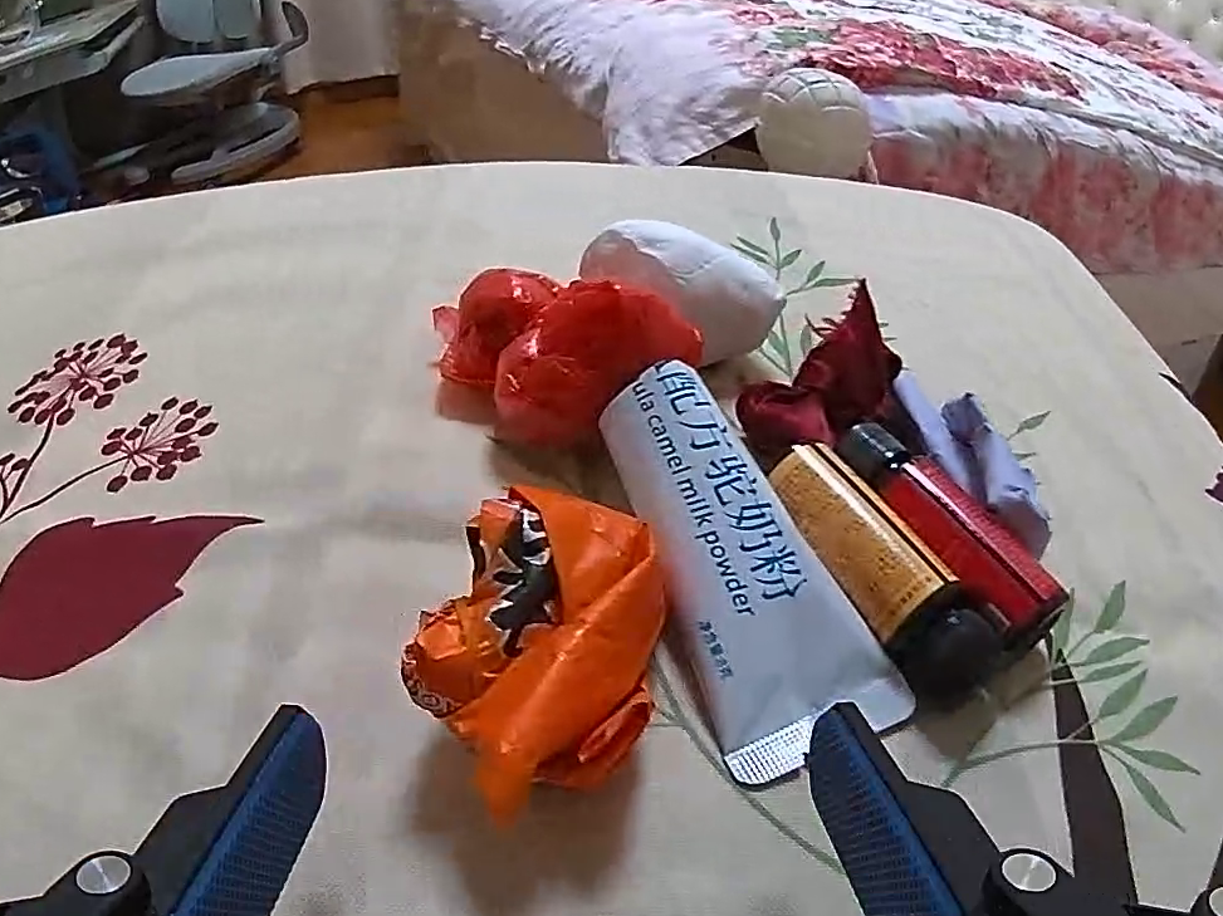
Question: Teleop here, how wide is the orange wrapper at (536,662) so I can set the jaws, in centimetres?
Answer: That'd be about 4 centimetres.

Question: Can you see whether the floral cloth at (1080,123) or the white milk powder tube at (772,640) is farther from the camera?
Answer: I think the floral cloth.

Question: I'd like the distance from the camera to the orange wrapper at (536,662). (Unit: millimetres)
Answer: Roughly 124 millimetres from the viewpoint.

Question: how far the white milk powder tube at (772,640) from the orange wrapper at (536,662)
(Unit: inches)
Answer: That's roughly 2 inches.

